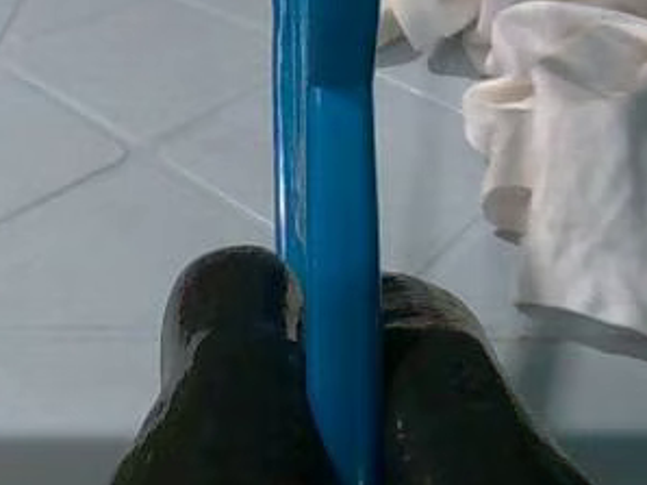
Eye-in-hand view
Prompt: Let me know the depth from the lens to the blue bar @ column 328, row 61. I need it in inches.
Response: I'd estimate 2.9 inches.

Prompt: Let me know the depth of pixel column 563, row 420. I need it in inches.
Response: I'd estimate 8.2 inches.

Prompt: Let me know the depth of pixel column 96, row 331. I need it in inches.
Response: I'd estimate 8.6 inches.

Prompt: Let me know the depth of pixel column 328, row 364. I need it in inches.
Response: I'd estimate 2.7 inches.

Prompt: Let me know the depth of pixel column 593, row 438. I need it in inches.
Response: I'd estimate 8.2 inches.

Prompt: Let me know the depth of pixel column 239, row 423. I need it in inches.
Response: I'd estimate 2.5 inches.

